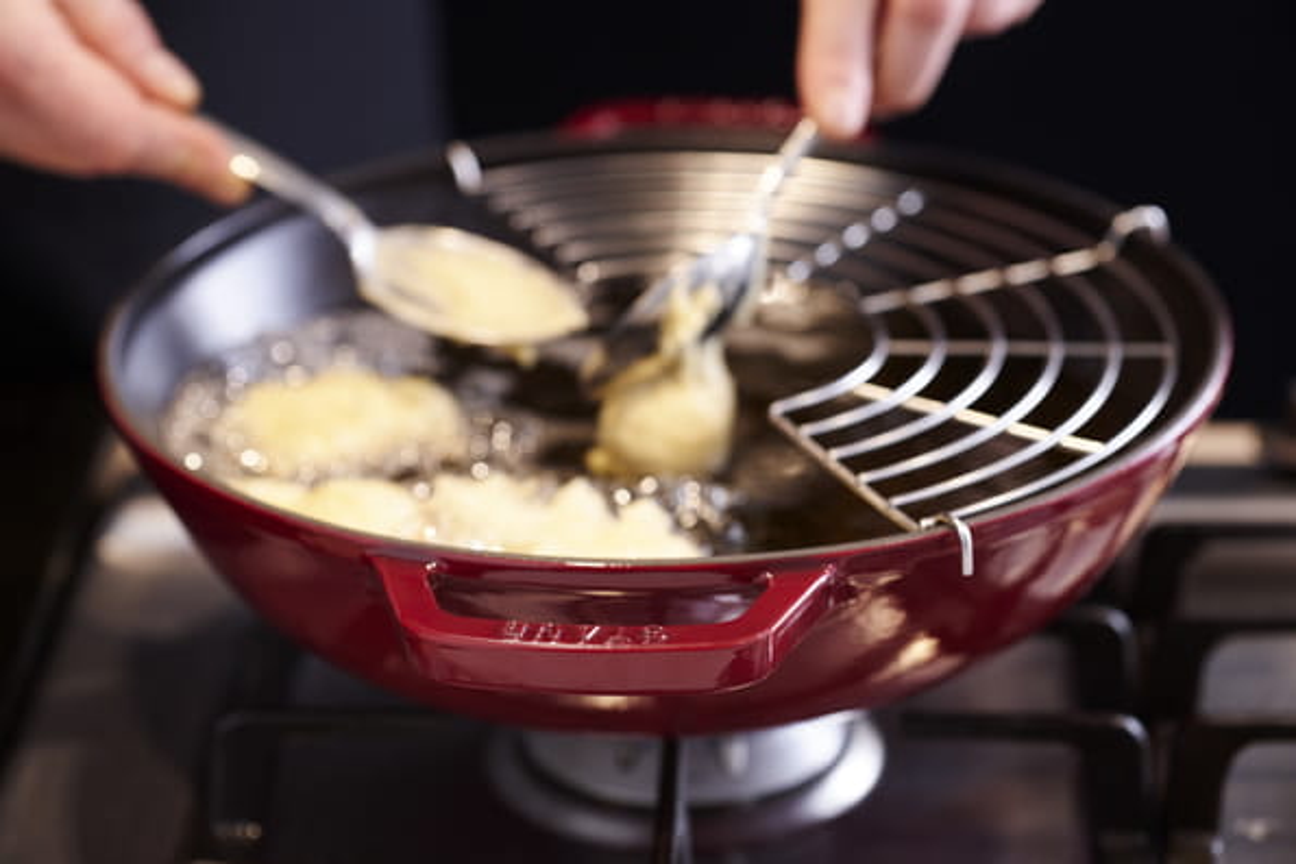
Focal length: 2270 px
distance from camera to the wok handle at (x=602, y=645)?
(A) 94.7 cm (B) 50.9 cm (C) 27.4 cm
B
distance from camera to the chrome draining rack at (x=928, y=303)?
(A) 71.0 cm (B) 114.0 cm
A
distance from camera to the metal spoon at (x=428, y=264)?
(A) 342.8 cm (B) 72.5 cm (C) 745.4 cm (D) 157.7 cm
B
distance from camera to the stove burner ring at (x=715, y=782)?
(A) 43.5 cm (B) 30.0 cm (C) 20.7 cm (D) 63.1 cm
D
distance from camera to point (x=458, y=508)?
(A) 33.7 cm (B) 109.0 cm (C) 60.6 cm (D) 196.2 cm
C
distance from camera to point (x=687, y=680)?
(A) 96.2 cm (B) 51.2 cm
B
